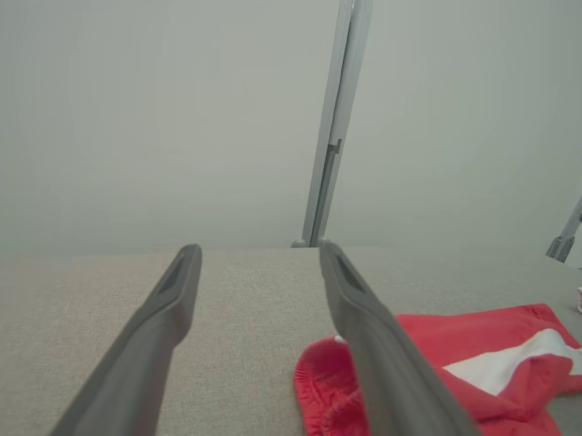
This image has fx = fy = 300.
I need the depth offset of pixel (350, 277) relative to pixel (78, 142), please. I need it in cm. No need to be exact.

-46

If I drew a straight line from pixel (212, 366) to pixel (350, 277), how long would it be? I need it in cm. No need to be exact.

19

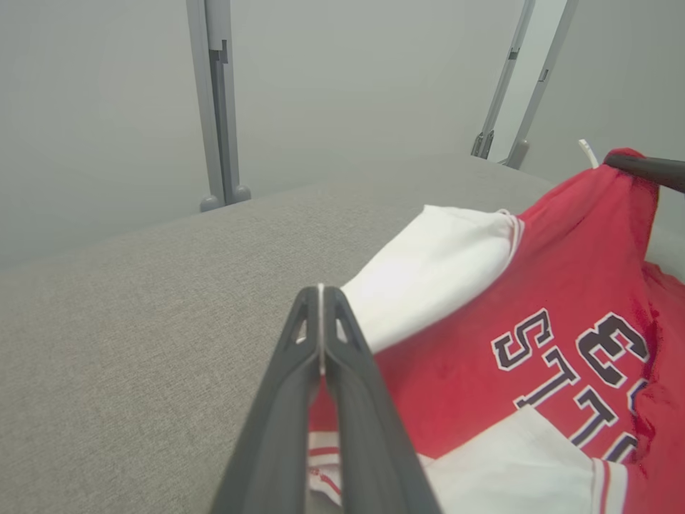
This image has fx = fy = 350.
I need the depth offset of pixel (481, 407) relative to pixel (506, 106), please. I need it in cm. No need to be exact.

-103

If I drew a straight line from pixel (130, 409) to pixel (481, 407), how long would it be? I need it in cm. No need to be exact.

20

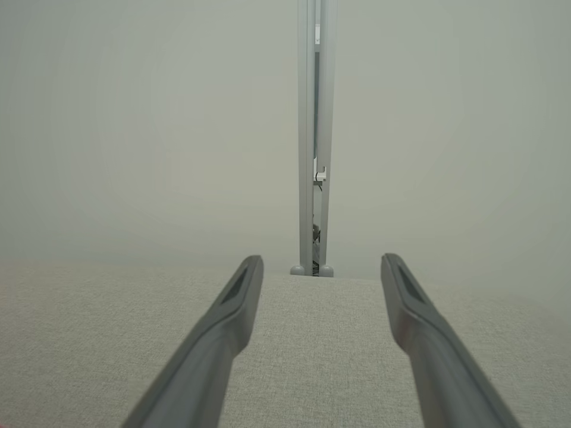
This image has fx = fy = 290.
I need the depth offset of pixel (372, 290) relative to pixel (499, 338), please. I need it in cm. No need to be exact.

12

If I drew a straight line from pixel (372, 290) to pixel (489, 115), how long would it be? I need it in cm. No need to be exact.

48

